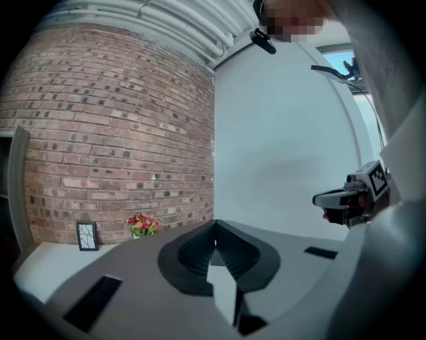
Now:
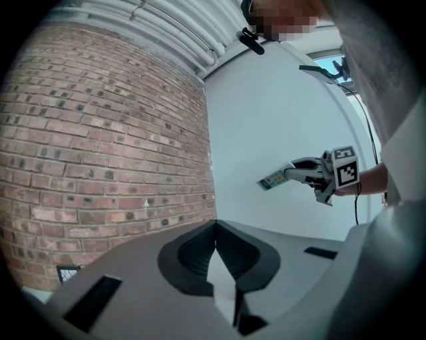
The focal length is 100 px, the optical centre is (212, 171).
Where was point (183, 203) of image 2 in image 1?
[183, 181]
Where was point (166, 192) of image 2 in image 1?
[170, 170]
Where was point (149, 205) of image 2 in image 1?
[155, 179]
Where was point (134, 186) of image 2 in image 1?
[145, 164]
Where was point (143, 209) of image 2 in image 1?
[151, 181]
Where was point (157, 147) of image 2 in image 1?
[165, 134]
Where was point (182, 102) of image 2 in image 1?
[190, 93]
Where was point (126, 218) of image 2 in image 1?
[137, 186]
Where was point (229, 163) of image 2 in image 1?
[229, 150]
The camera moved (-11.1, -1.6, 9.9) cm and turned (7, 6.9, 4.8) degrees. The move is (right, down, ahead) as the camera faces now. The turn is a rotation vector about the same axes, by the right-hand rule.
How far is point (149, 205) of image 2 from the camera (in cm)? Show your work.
Match in image 1: (155, 179)
Lens distortion: too large to triangulate
Depth by eye ≈ 43.8 cm
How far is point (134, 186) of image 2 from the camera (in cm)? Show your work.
Match in image 1: (145, 164)
Lens distortion: too large to triangulate
Depth by eye ≈ 40.2 cm
